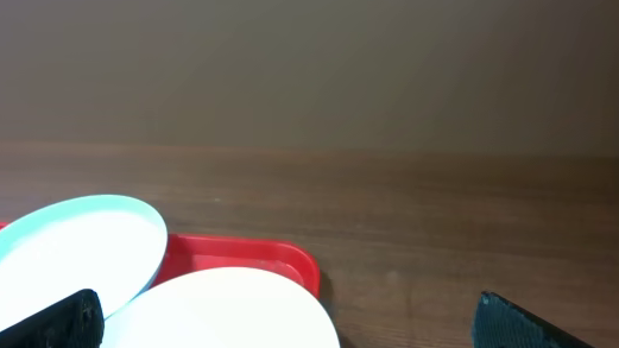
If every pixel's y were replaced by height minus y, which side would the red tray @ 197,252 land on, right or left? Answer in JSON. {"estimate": "left"}
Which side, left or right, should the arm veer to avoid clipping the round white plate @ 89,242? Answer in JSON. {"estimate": "right"}
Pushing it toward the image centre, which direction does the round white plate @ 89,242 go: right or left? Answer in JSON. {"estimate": "right"}
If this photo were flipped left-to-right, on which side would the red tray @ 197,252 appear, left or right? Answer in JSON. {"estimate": "right"}
